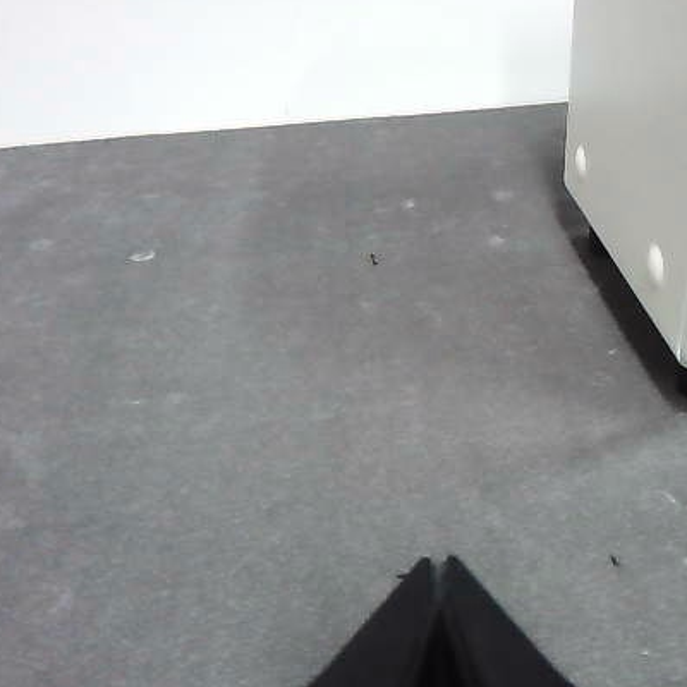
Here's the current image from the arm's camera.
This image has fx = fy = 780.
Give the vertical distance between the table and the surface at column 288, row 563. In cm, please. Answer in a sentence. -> Its height is 0 centimetres.
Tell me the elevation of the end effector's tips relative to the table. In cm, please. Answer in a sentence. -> The drop is 11 centimetres.
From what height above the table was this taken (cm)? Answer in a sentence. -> The camera is at 21 centimetres.
